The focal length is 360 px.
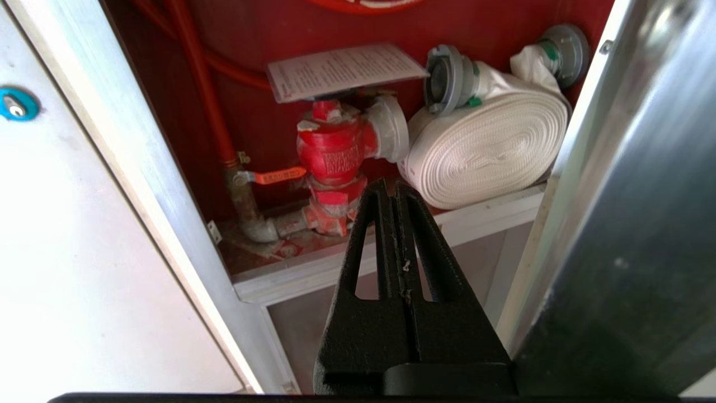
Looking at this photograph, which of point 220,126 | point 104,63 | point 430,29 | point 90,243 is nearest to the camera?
point 104,63

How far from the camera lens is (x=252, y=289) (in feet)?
1.93

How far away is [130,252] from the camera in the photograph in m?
0.73

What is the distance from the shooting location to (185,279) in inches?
31.87

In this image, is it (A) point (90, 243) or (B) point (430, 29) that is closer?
(B) point (430, 29)

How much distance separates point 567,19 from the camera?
636 millimetres

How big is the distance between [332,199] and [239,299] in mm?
224

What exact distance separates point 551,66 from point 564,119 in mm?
94

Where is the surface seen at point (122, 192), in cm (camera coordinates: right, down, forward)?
(-42.5, -1.2, 64.5)

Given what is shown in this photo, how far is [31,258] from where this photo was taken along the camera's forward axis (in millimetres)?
661

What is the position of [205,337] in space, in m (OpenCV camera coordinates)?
(-0.412, 0.366, 0.960)

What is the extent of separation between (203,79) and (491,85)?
16.78 inches

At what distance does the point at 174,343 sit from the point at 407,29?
0.92 metres

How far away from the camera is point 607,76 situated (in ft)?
1.78

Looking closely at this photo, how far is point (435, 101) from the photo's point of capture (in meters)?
0.61

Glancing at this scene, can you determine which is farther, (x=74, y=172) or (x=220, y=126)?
(x=74, y=172)

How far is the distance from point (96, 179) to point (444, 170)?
598mm

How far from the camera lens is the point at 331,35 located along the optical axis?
0.55 metres

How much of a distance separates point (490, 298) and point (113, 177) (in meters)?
0.83

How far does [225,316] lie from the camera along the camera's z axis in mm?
600

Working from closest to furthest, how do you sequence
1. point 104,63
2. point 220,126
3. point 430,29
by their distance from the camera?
point 104,63, point 220,126, point 430,29

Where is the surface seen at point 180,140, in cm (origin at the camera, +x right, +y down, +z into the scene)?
(-27.8, -9.3, 56.4)

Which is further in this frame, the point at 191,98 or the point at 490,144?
the point at 490,144
